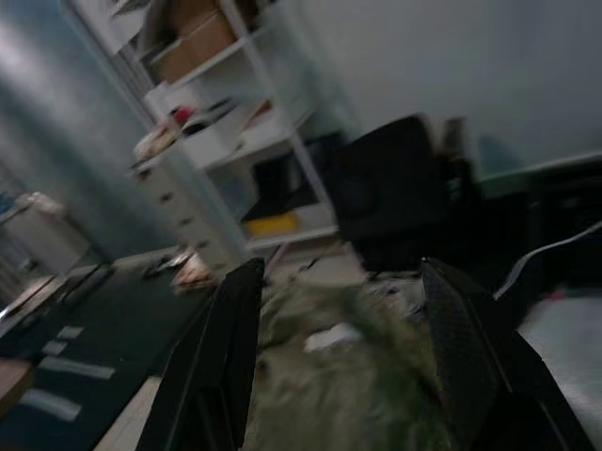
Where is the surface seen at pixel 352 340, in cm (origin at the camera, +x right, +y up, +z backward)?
(9.0, -20.5, -66.3)

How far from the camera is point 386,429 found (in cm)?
55.9

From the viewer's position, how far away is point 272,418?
2.079 feet

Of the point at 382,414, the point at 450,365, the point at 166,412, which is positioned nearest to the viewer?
the point at 166,412

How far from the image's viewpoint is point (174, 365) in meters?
0.071

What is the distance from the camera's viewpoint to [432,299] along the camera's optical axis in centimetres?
10.1

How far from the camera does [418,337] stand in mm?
663

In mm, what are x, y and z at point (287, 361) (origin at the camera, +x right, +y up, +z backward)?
(-23, -250, -687)

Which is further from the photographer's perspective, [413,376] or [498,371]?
[413,376]

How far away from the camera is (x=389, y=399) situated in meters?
0.575

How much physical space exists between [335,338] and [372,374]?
92 mm

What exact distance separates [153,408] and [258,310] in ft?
0.128

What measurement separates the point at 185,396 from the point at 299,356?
655 millimetres

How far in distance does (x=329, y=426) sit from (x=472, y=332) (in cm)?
59.5

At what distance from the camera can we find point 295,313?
0.728 meters

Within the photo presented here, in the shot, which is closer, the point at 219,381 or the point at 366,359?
the point at 219,381

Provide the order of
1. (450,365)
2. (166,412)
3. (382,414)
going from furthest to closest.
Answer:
(382,414) → (450,365) → (166,412)

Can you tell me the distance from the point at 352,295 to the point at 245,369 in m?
0.668

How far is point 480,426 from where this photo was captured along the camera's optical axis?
72 millimetres

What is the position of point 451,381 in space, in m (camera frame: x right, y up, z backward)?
(0.034, -0.036, -0.085)

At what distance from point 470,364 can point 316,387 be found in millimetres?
601

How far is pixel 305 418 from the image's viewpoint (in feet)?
2.005

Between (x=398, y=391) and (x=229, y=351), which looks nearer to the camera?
(x=229, y=351)
